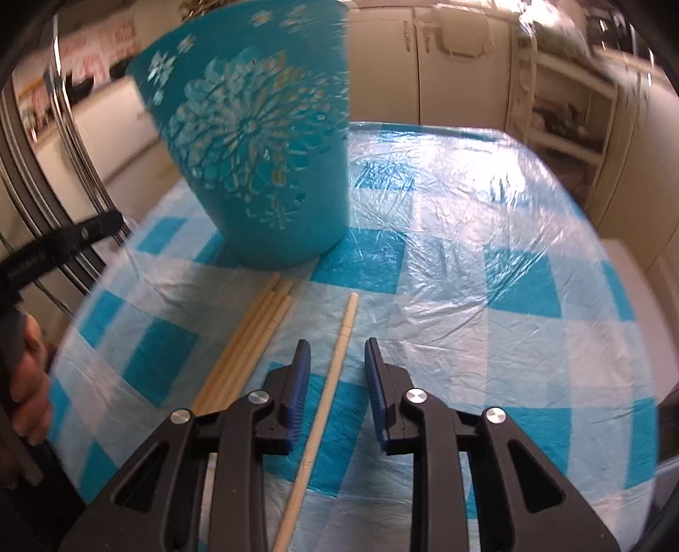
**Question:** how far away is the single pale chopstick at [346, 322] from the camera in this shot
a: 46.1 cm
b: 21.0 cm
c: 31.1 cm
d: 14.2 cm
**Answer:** d

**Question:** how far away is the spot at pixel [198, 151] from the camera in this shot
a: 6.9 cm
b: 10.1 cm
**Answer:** b

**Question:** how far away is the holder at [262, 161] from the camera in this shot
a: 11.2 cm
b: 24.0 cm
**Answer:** a

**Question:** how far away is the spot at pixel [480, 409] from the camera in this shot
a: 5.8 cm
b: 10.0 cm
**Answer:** b

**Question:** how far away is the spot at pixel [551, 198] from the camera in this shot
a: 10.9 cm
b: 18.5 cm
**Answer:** b

